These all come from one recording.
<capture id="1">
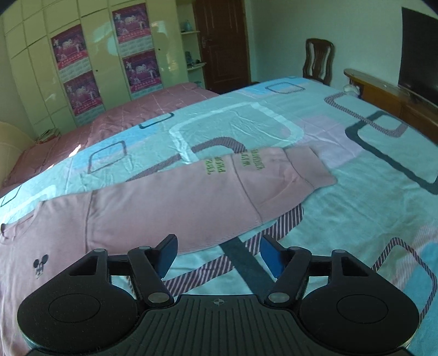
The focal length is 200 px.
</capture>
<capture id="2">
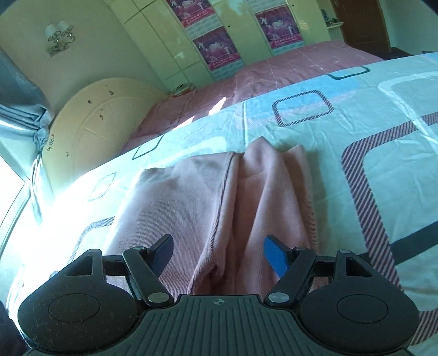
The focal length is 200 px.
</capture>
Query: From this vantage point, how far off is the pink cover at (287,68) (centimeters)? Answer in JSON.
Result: {"answer_cm": 109.6}
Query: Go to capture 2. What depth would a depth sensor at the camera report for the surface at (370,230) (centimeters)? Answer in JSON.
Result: {"answer_cm": 15.4}
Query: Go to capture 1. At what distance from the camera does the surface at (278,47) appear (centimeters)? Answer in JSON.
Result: {"answer_cm": 227.0}
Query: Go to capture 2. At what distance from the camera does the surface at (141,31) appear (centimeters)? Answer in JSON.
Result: {"answer_cm": 170.8}
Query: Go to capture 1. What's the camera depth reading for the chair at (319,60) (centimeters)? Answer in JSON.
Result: {"answer_cm": 173.9}
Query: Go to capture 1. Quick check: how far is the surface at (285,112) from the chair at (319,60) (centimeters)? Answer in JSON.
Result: {"answer_cm": 202.6}
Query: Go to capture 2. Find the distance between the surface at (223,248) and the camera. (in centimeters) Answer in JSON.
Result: {"answer_cm": 18.3}
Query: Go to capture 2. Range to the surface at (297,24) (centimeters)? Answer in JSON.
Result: {"answer_cm": 153.3}
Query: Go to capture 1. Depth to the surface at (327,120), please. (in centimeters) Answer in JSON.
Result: {"answer_cm": 40.8}
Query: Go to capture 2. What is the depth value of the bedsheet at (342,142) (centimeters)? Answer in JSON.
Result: {"answer_cm": 23.6}
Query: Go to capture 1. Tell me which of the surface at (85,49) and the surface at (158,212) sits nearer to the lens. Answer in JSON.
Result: {"answer": "surface at (158,212)"}
